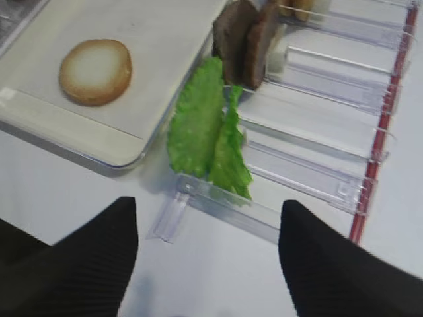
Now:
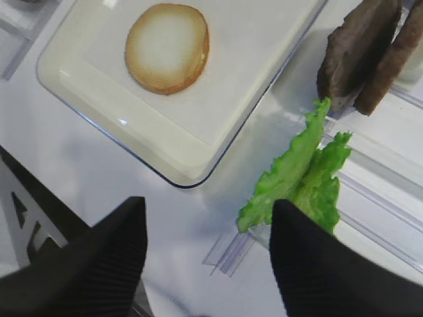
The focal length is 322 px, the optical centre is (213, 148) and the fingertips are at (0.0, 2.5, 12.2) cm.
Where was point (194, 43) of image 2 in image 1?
[119, 63]
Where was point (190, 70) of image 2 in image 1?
[117, 81]
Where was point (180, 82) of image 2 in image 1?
[110, 91]
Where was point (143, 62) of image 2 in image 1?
[75, 81]
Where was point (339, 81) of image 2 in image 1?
[226, 56]
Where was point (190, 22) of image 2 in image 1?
[114, 50]
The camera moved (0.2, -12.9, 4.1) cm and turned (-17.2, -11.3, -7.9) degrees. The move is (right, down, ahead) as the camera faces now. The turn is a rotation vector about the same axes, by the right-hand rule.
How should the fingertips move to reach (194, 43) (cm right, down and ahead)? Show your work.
Same point in image 1: (119, 63)
Lens distortion: small
Corrected for the turn = (119, 63) rotated by (17.2, 11.3, 7.9) degrees = (198, -57)
Shift in y = -57 - 43 = -100 px
Pixels from centre = -57 - 148 = -205 px
Depth = (focal length · move down - pixels from centre · move ahead) / shift = (322 · (-12.9) - (-205) · 4.1) / (-100) = (-4153.8 - (-840.5)) / (-100) = -3313.3 / (-100) = 33.1 cm
Right of the camera = (x - centre x) · depth / focal length = (194 - 213) · 33.1 / 322 = -2.0 cm
Down from the camera = (y - centre y) · depth / focal length = (43 - 148) · 33.1 / 322 = -10.8 cm
From the fingertips = (right, down, depth) - fingertips = (-2.0, -10.8, 33.1) - (0.0, 2.5, 12.2) = (-2.0, -13.3, 20.9) cm
Between the fingers? no
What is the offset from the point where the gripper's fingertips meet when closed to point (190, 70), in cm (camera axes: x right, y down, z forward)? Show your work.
Same point in image 1: (117, 81)
Lens distortion: small
Corrected for the turn = (117, 81) rotated by (17.2, 11.3, 7.9) degrees = (194, -35)
Shift in y = -35 - 70 = -105 px
Pixels from centre = -35 - 148 = -183 px
Depth = (focal length · move down - pixels from centre · move ahead) / shift = (322 · (-12.9) - (-183) · 4.1) / (-105) = (-4153.8 - (-750.3)) / (-105) = -3403.5 / (-105) = 32.4 cm
Right of the camera = (x - centre x) · depth / focal length = (190 - 213) · 32.4 / 322 = -2.3 cm
Down from the camera = (y - centre y) · depth / focal length = (70 - 148) · 32.4 / 322 = -7.8 cm
From the fingertips = (right, down, depth) - fingertips = (-2.3, -7.8, 32.4) - (0.0, 2.5, 12.2) = (-2.3, -10.3, 20.2) cm
Between the fingers? no
